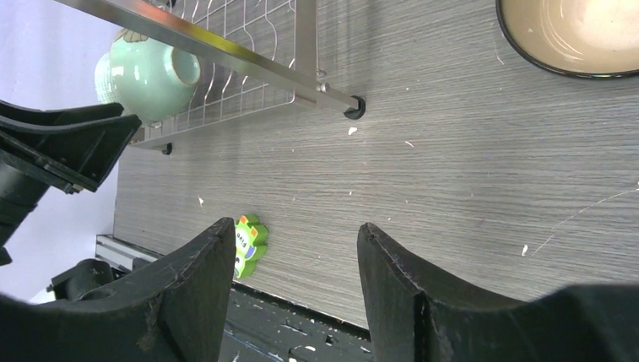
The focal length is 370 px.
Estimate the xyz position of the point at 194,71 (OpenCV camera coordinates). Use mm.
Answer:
(-154, -135, 443)

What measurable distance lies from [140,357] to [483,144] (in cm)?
28.5

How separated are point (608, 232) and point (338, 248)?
21.5 centimetres

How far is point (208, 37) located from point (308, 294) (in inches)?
11.00

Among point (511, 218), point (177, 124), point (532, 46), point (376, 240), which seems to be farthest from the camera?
point (177, 124)

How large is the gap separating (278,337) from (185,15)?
51.5 centimetres

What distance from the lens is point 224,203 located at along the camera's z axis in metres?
0.500

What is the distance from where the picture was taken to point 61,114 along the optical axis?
14.43 inches

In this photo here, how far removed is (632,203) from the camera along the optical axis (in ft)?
0.762

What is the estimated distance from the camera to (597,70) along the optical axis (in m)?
0.219

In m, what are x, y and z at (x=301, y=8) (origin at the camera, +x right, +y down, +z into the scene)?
(-0.016, -0.151, 0.318)

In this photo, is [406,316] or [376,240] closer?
[406,316]

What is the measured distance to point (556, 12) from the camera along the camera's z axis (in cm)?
24.2

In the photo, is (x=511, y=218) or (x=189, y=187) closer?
(x=511, y=218)

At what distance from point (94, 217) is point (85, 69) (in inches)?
12.67

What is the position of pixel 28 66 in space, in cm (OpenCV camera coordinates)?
(-56.4, -22.2, 67.6)

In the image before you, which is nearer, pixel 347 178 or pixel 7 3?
pixel 347 178

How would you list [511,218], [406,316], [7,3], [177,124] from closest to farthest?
[406,316] → [511,218] → [177,124] → [7,3]

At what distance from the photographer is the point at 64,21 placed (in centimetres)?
72.0

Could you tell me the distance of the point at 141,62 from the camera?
0.409 meters

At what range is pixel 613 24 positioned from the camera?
23.7cm

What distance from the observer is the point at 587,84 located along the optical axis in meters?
0.250

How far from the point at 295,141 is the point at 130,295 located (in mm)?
356
